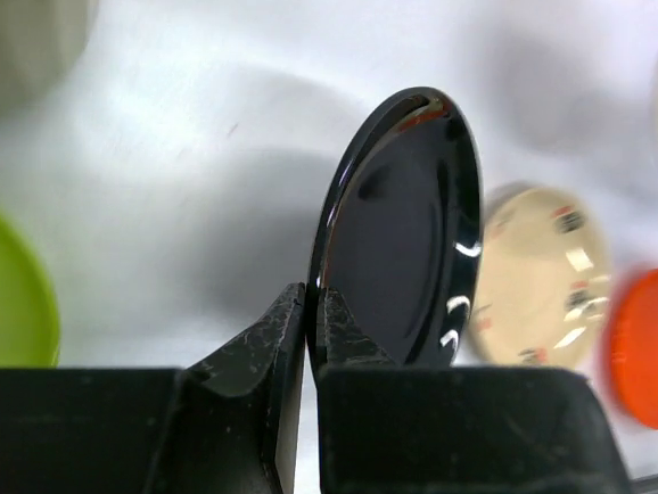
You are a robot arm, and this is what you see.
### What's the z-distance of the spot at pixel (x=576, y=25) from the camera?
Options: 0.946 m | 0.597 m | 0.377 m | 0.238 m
0.377 m

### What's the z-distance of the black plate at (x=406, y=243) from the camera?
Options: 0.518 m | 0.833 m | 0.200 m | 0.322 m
0.200 m

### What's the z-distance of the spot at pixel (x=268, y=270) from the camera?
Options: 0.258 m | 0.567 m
0.258 m

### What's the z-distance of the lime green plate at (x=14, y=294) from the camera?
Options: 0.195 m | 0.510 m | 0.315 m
0.195 m

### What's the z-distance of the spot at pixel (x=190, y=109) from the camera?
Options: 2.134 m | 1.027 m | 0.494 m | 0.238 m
0.238 m

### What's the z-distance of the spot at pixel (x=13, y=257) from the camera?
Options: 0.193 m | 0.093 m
0.193 m

